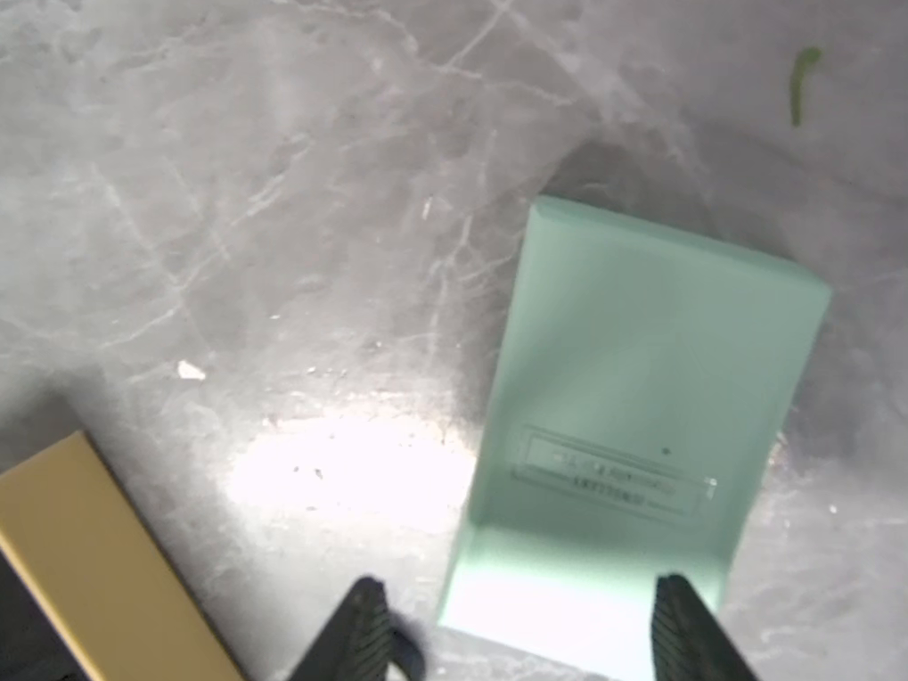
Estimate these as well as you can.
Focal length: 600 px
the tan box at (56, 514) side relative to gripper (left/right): left
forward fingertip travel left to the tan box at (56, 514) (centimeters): 2.7
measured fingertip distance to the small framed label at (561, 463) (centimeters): 2.4
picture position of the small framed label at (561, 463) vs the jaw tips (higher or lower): higher
